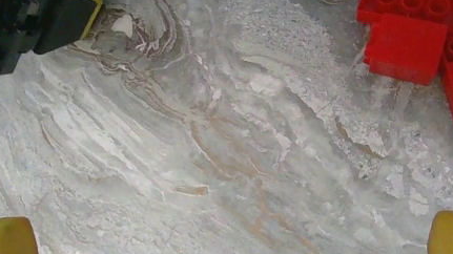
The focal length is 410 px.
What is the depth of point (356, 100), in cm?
27.8
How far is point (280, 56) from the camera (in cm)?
30.1
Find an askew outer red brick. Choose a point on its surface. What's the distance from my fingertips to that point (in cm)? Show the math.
Where the fingertips would meet: pixel (233, 234), depth ≈ 9.3 cm
Askew outer red brick: pixel (406, 46), depth ≈ 24.8 cm
Ahead = object depth - fingertip depth = 24.8 - 9.3 = 15.5 cm
Right of the fingertips ≈ 10.7 cm
Down from the fingertips ≈ -5.5 cm
Distance = sqrt(ahead^2 + right^2 + down^2) = sqrt(15.5^2 + 10.7^2 + (-5.5)^2) = 19.6 cm
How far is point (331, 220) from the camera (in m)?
0.26
